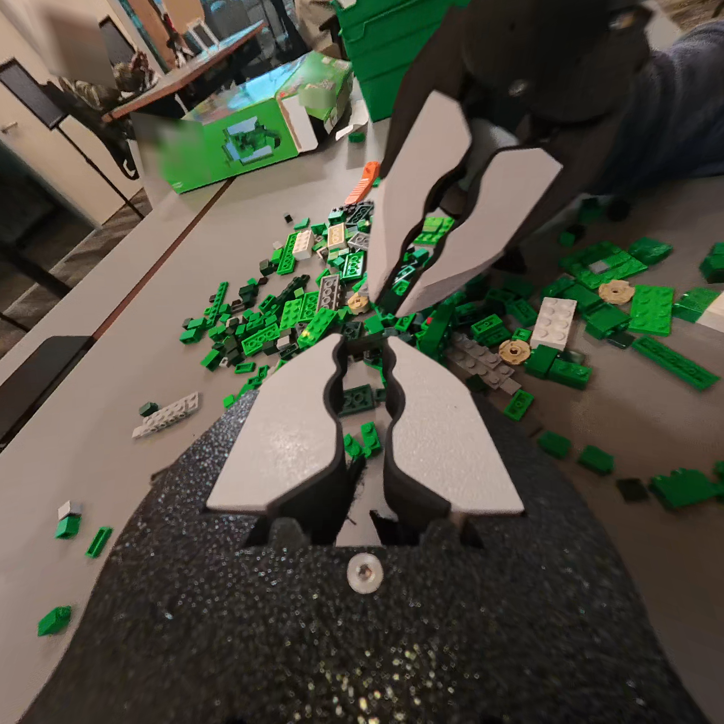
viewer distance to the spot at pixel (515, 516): 0.06 meters
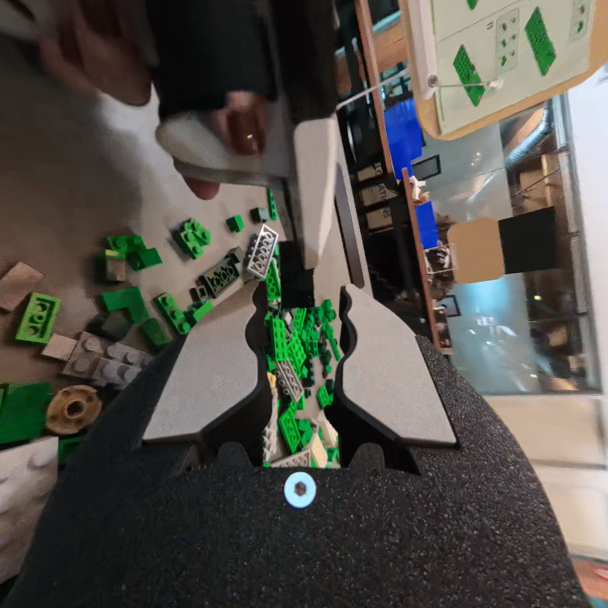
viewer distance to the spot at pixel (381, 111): 1.51 meters
